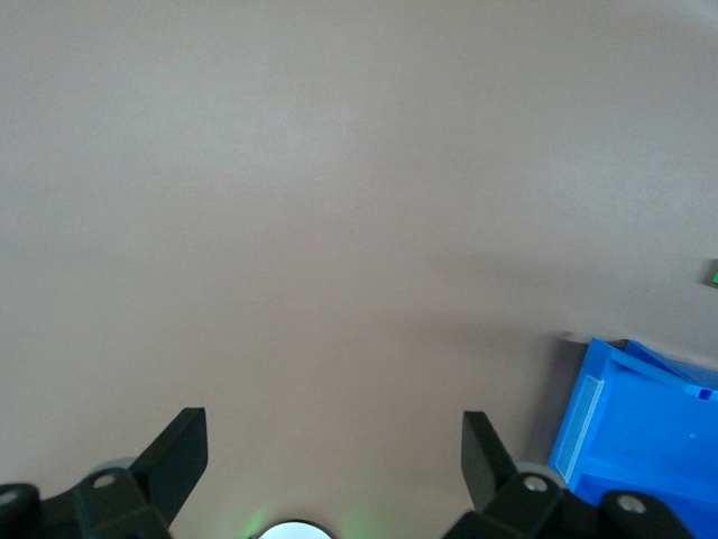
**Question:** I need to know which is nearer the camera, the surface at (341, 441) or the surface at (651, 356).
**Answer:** the surface at (651, 356)

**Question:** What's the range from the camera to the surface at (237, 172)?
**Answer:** 59.6 cm

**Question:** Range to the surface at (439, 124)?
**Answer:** 56.9 cm

